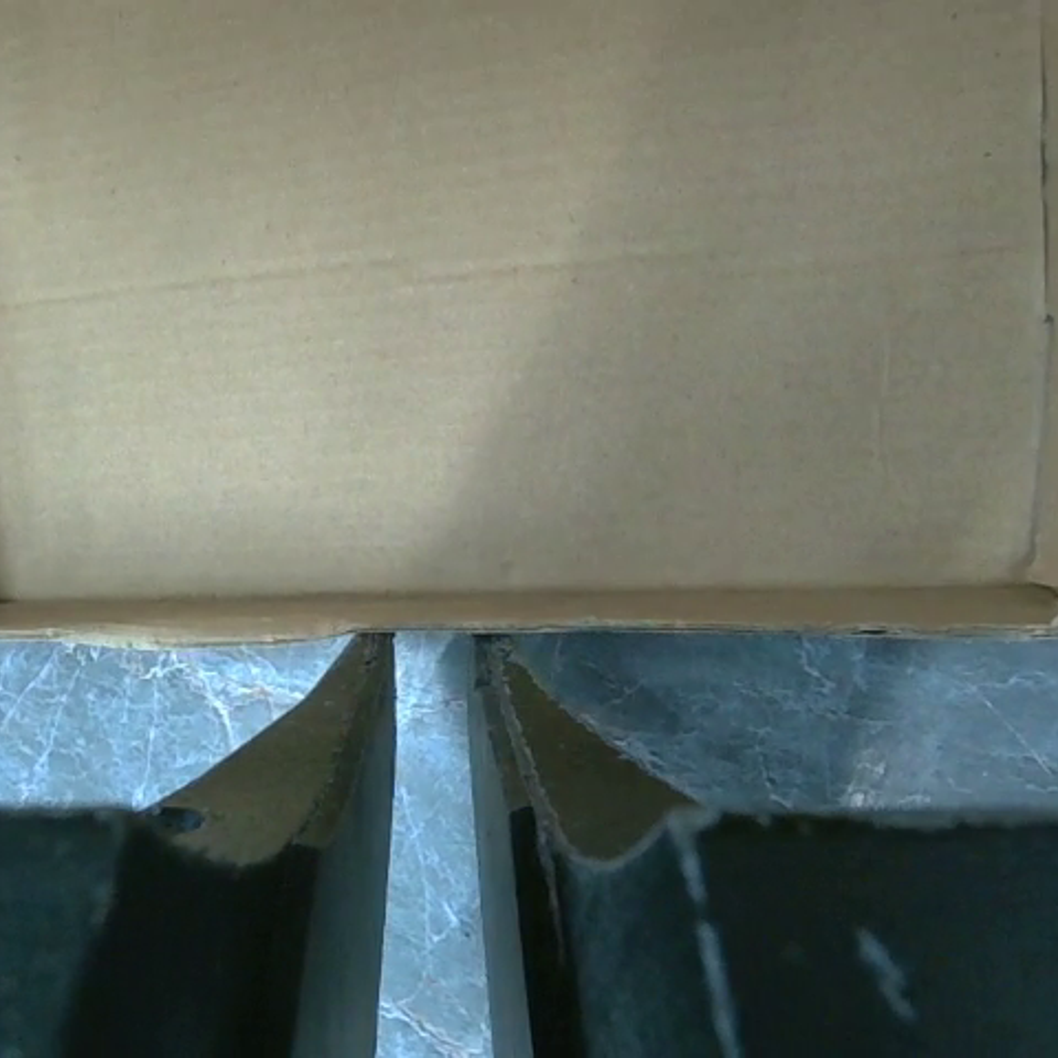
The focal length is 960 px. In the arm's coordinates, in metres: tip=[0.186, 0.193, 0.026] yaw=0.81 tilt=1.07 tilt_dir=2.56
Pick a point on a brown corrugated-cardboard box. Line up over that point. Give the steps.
Brown corrugated-cardboard box: at (338, 314)
Spot straight below the gripper: (430, 639)
Error right in the image ≈ -0.019 m
Error up in the image ≈ 0.058 m
Image right, in the arm's axes = (cos(yaw), sin(yaw)) = (cos(0.81), sin(0.81)) = (0.689, 0.724)
Image up, in the arm's axes = (-sin(yaw), cos(yaw)) = (-0.724, 0.689)
Move = error right · image right + error up · image up = -0.019 · (0.689, 0.724) + 0.058 · (-0.724, 0.689) = (-0.055, 0.026) m
Goal = tip + move = (0.186, 0.193) + (-0.055, 0.026) = (0.131, 0.219) m
Length of the move = √((-0.055)² + 0.026²) = 0.061 m
Lined up before the move (within 0.02 m)? 0.061 ≥ 0.02, so no
